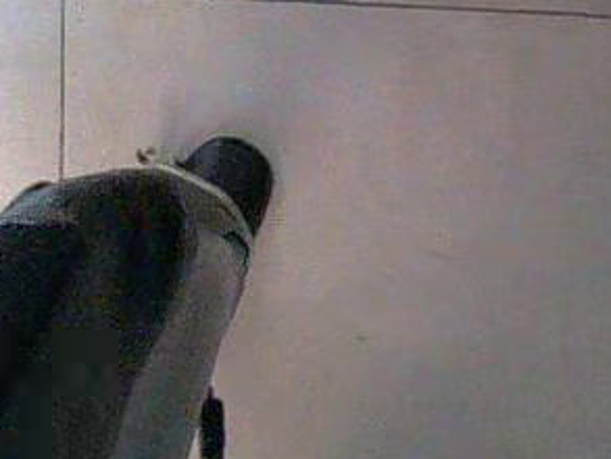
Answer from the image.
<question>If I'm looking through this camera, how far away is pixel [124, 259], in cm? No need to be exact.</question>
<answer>9</answer>
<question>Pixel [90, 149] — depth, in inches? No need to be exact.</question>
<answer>24</answer>
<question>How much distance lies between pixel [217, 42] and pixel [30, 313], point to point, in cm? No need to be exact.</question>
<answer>55</answer>
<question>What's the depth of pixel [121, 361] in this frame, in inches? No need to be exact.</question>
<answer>3</answer>
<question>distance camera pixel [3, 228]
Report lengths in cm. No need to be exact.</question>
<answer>8</answer>
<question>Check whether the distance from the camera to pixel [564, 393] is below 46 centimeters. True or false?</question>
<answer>False.</answer>
